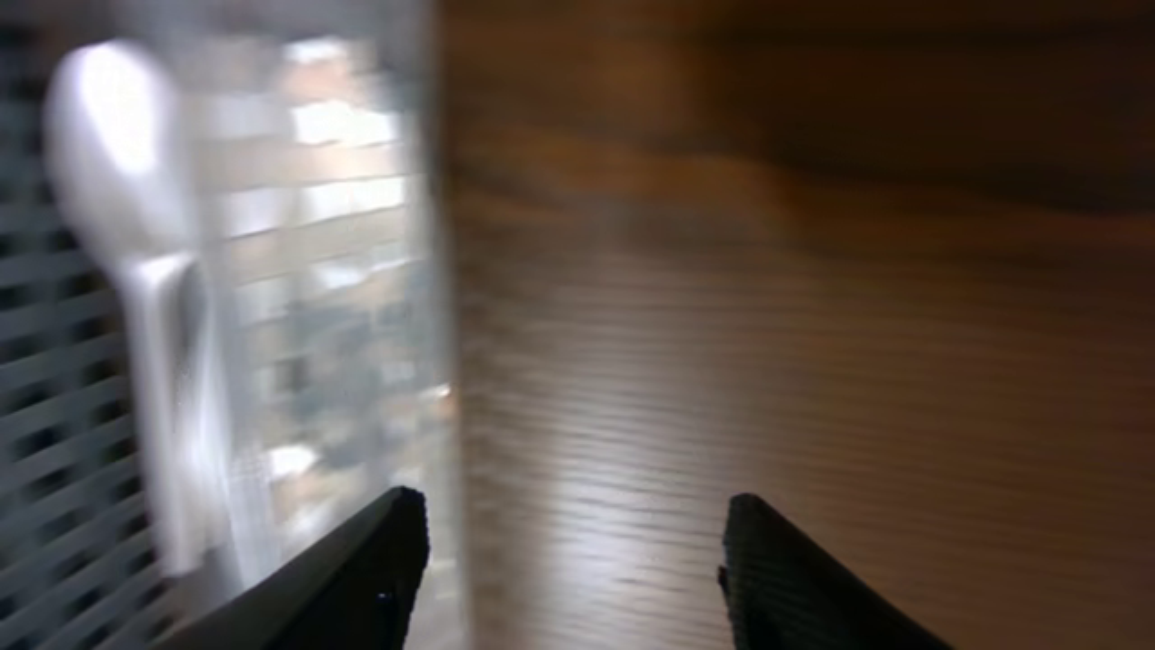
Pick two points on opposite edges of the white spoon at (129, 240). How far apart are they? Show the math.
Physical span ≈ 17.2 cm
Opposite edges: (101, 43), (176, 572)
Span in pixels = √((176 - 101)² + (572 - 43)²) = 534 px
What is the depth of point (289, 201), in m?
0.169
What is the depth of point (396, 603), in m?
0.088
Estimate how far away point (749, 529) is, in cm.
8.9
